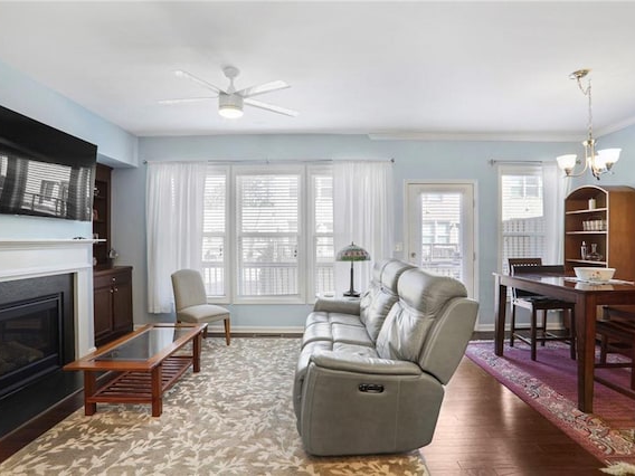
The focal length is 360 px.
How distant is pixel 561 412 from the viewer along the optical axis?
252cm

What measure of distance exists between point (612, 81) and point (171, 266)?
508 centimetres

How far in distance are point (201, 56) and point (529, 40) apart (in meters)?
2.38

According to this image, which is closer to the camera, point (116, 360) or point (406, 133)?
point (116, 360)

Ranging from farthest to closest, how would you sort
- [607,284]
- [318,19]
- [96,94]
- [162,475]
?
[96,94] > [607,284] > [318,19] > [162,475]

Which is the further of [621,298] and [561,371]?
[561,371]

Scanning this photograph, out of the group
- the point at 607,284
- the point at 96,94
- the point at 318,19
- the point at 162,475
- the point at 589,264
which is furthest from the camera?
the point at 589,264

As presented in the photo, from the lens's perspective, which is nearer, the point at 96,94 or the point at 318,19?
the point at 318,19

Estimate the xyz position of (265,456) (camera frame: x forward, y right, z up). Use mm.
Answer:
(2068, -298, -1257)

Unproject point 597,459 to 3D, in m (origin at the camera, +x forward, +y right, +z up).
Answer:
(2.00, 1.59, -1.26)

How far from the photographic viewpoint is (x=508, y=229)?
476 centimetres

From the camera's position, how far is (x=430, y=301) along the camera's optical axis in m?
2.07

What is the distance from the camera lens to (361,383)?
75.6 inches

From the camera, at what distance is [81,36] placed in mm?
2473

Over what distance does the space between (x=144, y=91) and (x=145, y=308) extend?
9.29ft

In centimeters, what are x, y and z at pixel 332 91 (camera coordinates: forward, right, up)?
(337, 14, 138)

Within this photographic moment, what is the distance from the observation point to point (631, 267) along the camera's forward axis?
155 inches

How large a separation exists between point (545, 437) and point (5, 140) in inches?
170

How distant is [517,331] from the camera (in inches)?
185

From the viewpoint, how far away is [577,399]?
106 inches

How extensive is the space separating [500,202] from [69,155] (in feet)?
16.3

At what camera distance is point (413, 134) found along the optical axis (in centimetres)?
472

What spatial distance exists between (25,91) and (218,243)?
2453 millimetres
